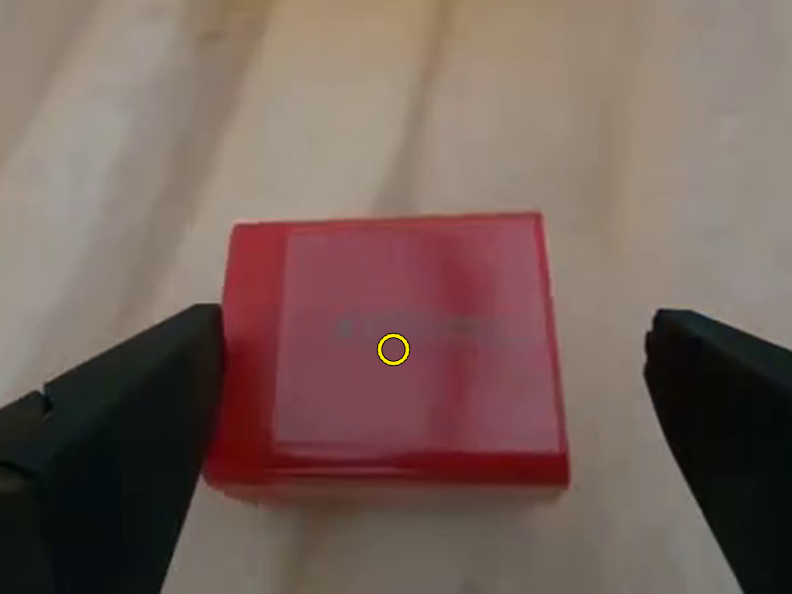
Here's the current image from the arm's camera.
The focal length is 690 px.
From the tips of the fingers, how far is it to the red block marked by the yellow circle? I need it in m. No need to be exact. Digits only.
0.01
